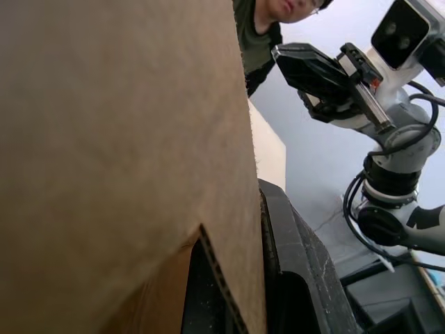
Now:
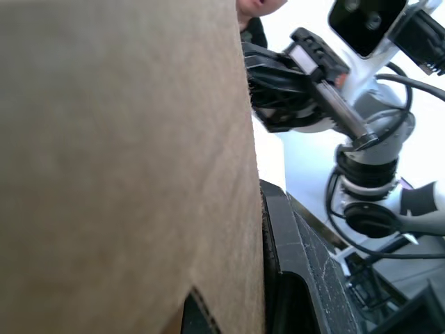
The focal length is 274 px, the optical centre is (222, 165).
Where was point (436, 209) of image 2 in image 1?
[438, 224]
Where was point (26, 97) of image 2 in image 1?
out of view
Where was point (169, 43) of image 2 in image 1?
out of view
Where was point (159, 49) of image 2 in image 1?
out of view
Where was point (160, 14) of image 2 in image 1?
out of view
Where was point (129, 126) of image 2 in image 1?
out of view
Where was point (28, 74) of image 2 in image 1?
out of view
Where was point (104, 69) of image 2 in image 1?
out of view
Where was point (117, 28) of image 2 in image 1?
out of view
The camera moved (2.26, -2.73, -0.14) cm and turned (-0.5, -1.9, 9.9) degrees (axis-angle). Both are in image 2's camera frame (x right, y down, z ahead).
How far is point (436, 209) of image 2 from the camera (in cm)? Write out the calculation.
In image 1: (438, 224)
Lens distortion: too large to triangulate
Estimated depth ≈ 29.4 cm
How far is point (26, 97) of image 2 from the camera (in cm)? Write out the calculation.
In image 1: out of view, so can't triangulate
Estimated depth ≈ 3.3 cm
